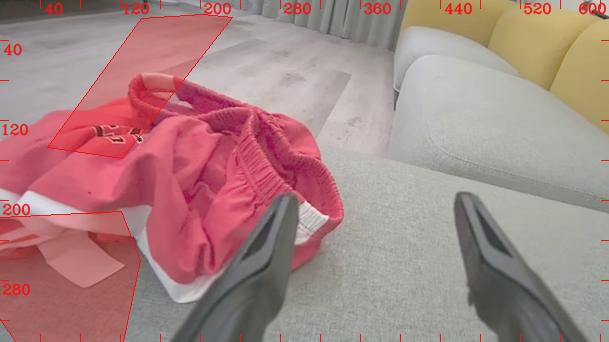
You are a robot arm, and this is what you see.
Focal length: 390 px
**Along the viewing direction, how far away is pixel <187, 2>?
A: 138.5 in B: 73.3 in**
A

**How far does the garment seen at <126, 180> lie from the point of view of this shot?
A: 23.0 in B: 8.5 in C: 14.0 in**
B

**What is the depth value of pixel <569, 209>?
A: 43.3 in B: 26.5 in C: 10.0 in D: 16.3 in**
D

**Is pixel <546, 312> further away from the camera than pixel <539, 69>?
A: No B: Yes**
A

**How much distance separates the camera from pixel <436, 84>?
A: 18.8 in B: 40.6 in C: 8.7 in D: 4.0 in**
B

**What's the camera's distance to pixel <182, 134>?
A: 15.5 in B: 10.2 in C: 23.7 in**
B

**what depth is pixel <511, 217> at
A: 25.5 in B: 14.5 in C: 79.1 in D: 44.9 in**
B

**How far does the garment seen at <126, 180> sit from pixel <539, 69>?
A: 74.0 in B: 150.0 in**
A

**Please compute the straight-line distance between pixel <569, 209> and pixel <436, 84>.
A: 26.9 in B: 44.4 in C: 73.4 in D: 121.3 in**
A

